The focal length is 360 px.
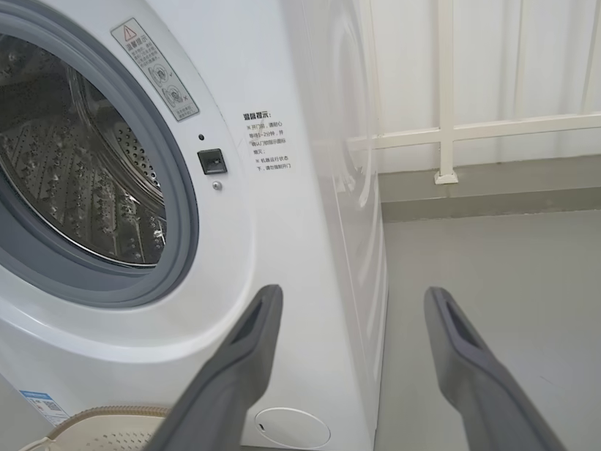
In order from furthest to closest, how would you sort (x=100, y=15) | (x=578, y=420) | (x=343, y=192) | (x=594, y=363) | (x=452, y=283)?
(x=452, y=283)
(x=594, y=363)
(x=578, y=420)
(x=343, y=192)
(x=100, y=15)

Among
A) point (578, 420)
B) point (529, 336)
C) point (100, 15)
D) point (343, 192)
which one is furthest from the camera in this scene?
point (529, 336)

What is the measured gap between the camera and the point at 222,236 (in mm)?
378

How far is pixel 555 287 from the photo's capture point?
0.68m

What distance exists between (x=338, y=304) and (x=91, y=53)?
1.017 ft

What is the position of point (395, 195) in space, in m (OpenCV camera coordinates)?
(0.295, -0.091, 1.076)

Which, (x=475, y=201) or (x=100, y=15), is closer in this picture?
(x=100, y=15)

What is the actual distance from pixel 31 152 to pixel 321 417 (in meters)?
0.56

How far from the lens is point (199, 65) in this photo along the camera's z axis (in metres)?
0.28

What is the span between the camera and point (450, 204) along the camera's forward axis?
1001 mm

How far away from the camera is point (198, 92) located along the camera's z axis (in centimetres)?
30.7

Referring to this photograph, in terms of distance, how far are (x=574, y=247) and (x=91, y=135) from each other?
103.4 cm

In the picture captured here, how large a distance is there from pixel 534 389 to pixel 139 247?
0.67 m

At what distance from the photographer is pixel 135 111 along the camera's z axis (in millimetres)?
328

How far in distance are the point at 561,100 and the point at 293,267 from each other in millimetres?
984

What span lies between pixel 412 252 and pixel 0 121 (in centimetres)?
84.6

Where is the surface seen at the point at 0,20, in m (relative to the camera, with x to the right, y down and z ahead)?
(-0.250, -0.171, 0.316)

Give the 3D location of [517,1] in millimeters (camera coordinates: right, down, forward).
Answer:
(534, -556, 818)

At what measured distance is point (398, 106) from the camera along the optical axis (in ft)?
3.32

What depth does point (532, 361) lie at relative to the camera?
55.6 cm

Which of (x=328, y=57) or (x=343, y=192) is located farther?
(x=343, y=192)

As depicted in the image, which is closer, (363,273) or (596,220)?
(363,273)

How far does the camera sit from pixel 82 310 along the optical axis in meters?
0.50
